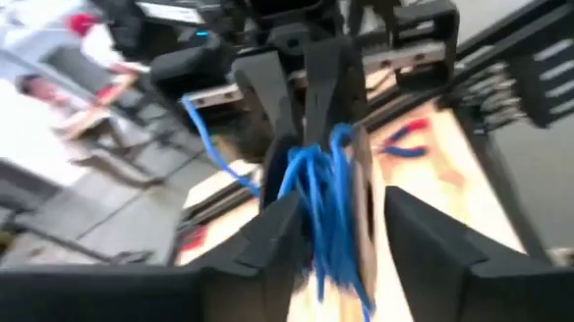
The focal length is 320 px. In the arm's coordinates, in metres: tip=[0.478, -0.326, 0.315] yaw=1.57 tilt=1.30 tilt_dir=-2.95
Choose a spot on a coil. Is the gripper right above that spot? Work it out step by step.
Coil: at (324, 204)
Going straight down, the gripper lands: below the image
Offset right in the image ≈ -0.005 m
Offset up in the image ≈ -0.004 m
Image right, in the arm's axes = (cos(yaw), sin(yaw)) = (cos(1.57), sin(1.57)) = (0.001, 1.000)
Image up, in the arm's axes = (-sin(yaw), cos(yaw)) = (-1.000, 0.001)
Move = offset right * image right + offset up * image up = -0.005 * (0.001, 1.000) + (-0.004) * (-1.000, 0.001) = (0.004, -0.005) m
Goal = tip + move = (0.478, -0.326) + (0.004, -0.005) = (0.482, -0.331) m
Distance to move = sqrt(0.004^2 + (-0.005)^2) = 0.006 m
Lined up (within 0.02 m)? 0.006 < 0.02, so yes
